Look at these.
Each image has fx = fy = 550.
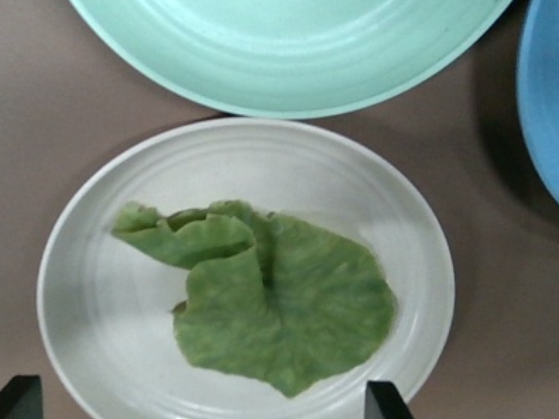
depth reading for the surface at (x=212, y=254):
258 mm
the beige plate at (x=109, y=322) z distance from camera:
277 mm
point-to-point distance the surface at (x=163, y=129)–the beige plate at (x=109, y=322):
105 mm
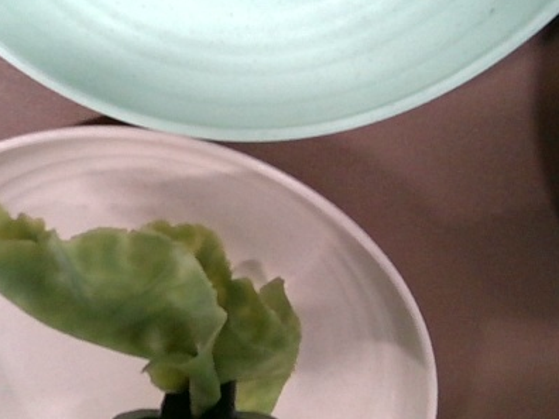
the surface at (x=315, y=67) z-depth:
147 mm
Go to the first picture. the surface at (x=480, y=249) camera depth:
288 mm
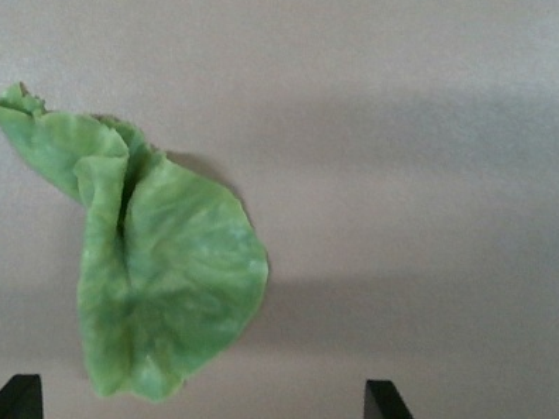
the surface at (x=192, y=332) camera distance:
241 mm
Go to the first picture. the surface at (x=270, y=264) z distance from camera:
266 mm
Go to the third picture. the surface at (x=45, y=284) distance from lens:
239 mm
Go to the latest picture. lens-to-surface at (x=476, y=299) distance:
254 mm
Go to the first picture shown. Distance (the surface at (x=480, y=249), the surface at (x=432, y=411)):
107 mm
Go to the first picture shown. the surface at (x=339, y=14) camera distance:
228 mm
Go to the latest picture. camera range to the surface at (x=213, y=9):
225 mm
